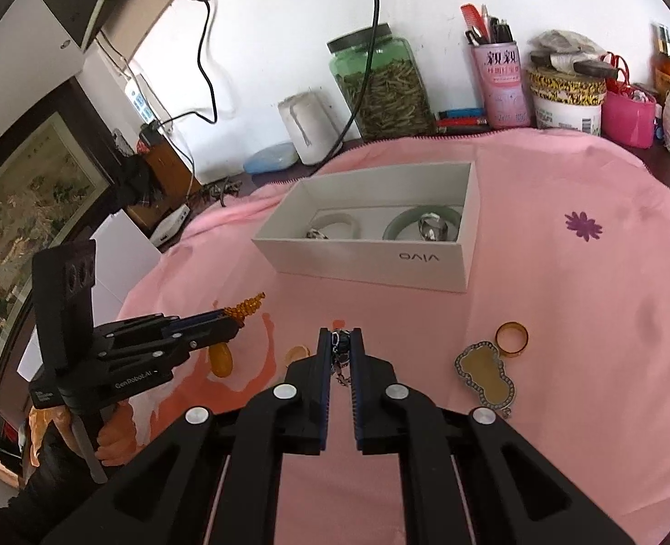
Out of the pink cloth seen at (547, 289) and point (157, 303), the one further from the camera is point (157, 303).
The real-world distance between the pink cloth seen at (547, 289) and point (166, 182) is approximately 2568 mm.
Measured from the camera, the farther of point (371, 282) and point (249, 247) is point (249, 247).
Of point (131, 90) and point (229, 440), nearest the camera position is point (229, 440).
